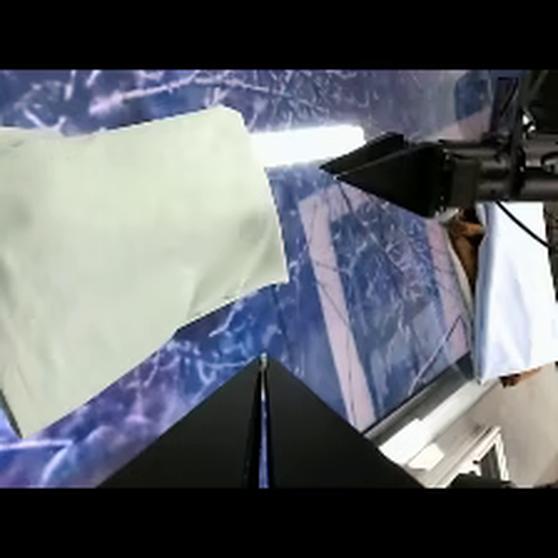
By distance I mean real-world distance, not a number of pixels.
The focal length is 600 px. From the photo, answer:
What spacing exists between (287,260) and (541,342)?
19.17 inches

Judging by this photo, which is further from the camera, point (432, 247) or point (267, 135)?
point (432, 247)

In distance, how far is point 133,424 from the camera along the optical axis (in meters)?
0.534

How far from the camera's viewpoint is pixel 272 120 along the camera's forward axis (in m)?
0.658

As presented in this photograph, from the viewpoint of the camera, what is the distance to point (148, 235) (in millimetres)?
477

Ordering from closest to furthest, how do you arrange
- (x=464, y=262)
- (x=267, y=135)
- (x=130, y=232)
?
(x=130, y=232), (x=267, y=135), (x=464, y=262)

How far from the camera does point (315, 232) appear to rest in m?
0.724

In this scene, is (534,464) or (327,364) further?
(534,464)

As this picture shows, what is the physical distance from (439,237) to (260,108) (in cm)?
42.4

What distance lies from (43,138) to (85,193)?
6.0cm

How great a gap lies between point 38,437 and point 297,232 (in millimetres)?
367

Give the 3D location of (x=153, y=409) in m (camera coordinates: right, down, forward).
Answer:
(-0.098, 0.111, 0.550)

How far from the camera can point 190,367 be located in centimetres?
58.2

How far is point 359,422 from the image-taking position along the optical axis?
0.774 meters

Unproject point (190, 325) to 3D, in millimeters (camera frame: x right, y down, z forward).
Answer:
(-68, 36, 585)

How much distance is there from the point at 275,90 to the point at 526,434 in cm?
81.6

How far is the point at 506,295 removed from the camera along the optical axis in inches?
35.04

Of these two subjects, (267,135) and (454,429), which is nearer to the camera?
(267,135)

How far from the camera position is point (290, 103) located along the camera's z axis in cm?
67.7

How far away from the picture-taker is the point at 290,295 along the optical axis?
68.9 cm

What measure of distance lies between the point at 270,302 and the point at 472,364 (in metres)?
0.460

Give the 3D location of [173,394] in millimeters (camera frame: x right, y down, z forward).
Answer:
(-82, 101, 566)

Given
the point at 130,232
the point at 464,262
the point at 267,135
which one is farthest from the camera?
the point at 464,262
